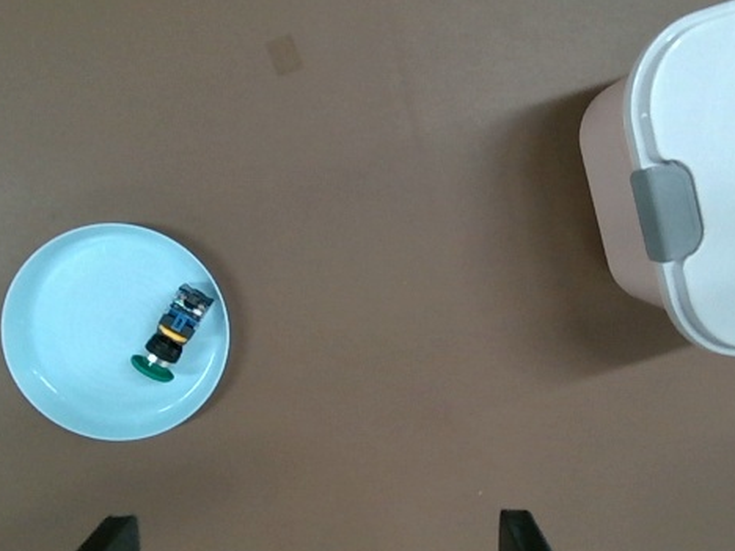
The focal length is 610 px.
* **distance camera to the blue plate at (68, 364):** 52cm.
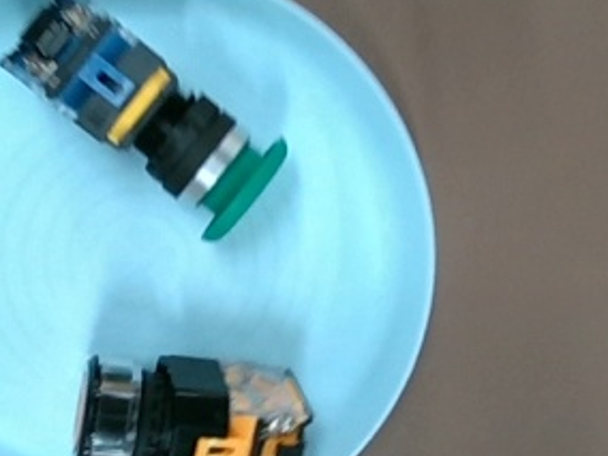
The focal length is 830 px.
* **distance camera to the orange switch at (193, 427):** 24cm.
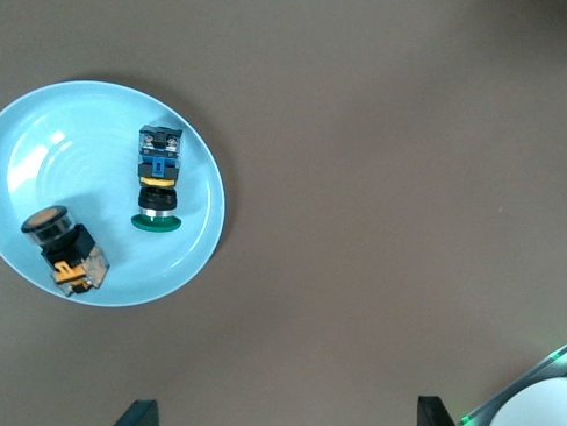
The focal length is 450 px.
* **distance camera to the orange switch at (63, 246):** 36cm.
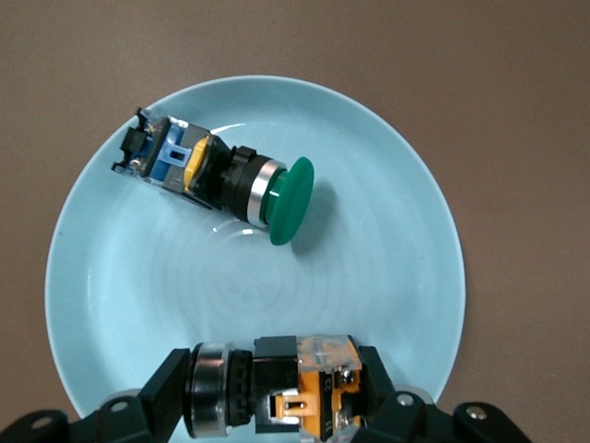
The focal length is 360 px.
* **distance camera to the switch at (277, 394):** 12cm.
